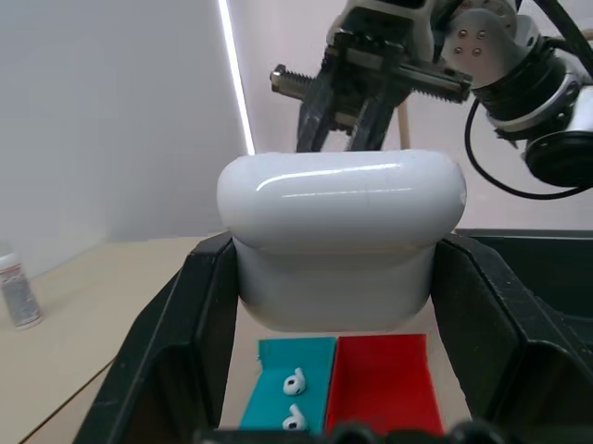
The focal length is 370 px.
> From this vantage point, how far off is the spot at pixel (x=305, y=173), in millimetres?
75 mm.
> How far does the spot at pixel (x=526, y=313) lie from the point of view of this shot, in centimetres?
6.2 cm.
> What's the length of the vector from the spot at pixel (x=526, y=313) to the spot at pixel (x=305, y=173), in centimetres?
4.7 cm.
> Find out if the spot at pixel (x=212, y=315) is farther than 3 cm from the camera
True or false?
True.
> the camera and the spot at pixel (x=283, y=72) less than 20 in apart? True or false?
True.
